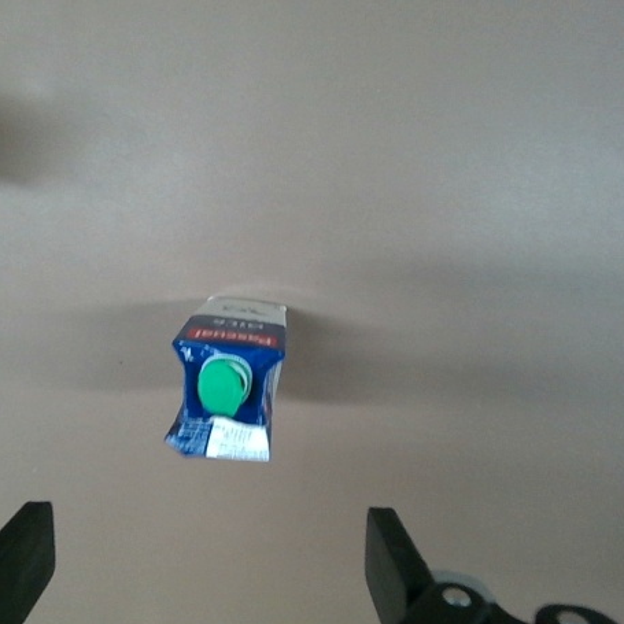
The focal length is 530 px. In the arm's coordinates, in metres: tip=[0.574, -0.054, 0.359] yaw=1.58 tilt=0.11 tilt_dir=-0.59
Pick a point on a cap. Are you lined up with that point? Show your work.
Cap: pixel (226, 376)
Spot straight below the gripper: (242, 394)
Error right in the image ≈ -0.009 m
Error up in the image ≈ 0.011 m
Image right, in the arm's axes = (cos(yaw), sin(yaw)) = (cos(1.58), sin(1.58)) = (-0.009, 1.000)
Image up, in the arm's axes = (-sin(yaw), cos(yaw)) = (-1.000, -0.009)
Move = error right × image right + error up × image up = -0.009 × (-0.009, 1.000) + 0.011 × (-1.000, -0.009) = (-0.011, -0.009) m
Goal = tip + move = (0.574, -0.054) + (-0.011, -0.009) = (0.563, -0.063) m
Length of the move = √((-0.011)² + (-0.009)²) = 0.014 m
Lined up (within 0.02 m)? 0.014 < 0.02, so yes
